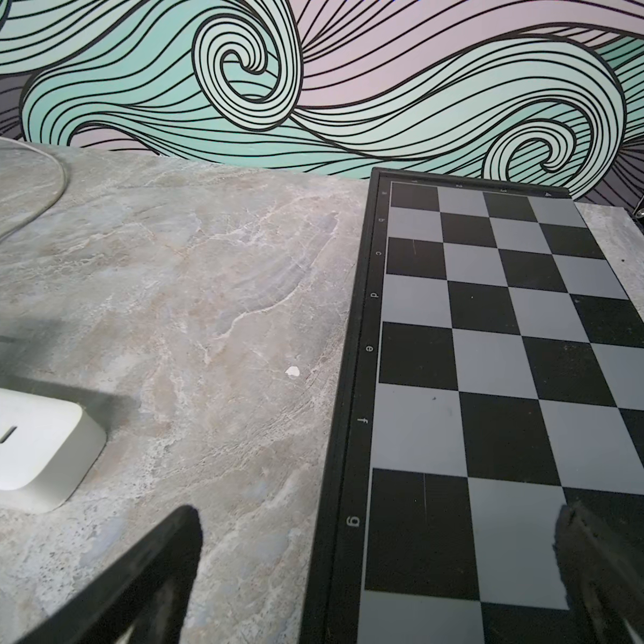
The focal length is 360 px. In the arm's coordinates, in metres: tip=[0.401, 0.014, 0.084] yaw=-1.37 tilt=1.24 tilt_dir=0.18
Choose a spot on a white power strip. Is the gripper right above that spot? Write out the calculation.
White power strip: pixel (5, 448)
Spot straight below the gripper: (363, 572)
Offset right in the picture ≈ -0.158 m
Offset up in the picture ≈ 0.041 m
Picture right, in the arm's axes = (cos(yaw), sin(yaw)) = (cos(-1.37), sin(-1.37)) = (0.199, -0.980)
Picture up, in the arm's axes = (-sin(yaw), cos(yaw)) = (0.980, 0.199)
Move = offset right × picture right + offset up × picture up = -0.158 × (0.199, -0.980) + 0.041 × (0.980, 0.199) = (0.009, 0.163) m
New position = tip + move = (0.401, 0.014) + (0.009, 0.163) = (0.410, 0.177) m
Length of the move = √(0.009² + 0.163²) = 0.163 m
Lined up (within 0.02 m)? 0.163 ≥ 0.02, so no
